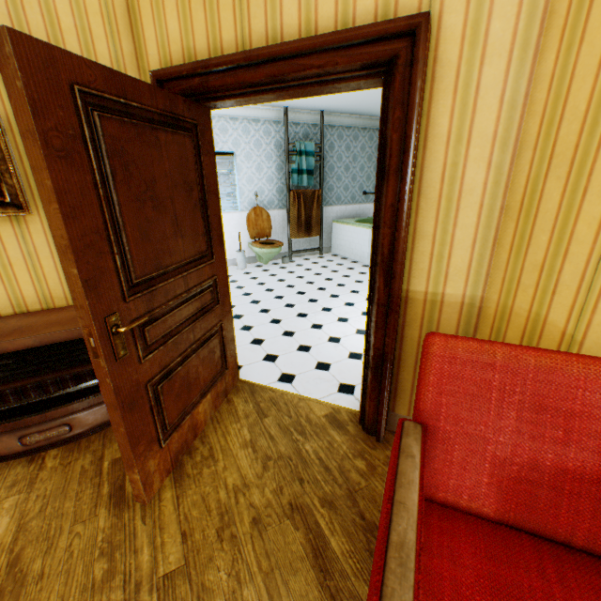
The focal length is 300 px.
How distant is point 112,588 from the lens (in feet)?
4.66

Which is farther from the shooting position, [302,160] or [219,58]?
[302,160]

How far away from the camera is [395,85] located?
146 centimetres

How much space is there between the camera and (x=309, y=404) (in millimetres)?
2568

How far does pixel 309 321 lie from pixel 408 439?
3001 millimetres

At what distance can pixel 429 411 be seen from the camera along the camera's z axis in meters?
1.22

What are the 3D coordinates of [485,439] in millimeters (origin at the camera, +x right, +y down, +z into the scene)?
(708, 528, 1146)

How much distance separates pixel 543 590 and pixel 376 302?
1328 millimetres

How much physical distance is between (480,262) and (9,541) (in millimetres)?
2973

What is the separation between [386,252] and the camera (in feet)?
5.71

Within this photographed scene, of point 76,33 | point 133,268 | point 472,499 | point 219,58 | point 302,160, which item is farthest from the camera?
point 302,160

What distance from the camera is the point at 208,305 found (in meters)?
2.28

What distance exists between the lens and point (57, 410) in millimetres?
2090

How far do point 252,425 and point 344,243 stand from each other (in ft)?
19.2

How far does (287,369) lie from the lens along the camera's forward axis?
3.05 meters

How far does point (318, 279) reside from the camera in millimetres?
5844

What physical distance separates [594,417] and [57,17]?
3389 mm

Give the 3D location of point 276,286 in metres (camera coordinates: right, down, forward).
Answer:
(-0.44, -0.25, 5.46)

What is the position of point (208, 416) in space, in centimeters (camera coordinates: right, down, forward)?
(-73, 92, 238)

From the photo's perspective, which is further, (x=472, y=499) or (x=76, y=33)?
(x=76, y=33)

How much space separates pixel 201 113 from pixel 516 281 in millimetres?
2153

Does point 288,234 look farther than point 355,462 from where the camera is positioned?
Yes

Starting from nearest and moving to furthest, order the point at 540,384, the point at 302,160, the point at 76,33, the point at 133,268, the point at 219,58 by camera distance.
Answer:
the point at 540,384, the point at 133,268, the point at 219,58, the point at 76,33, the point at 302,160
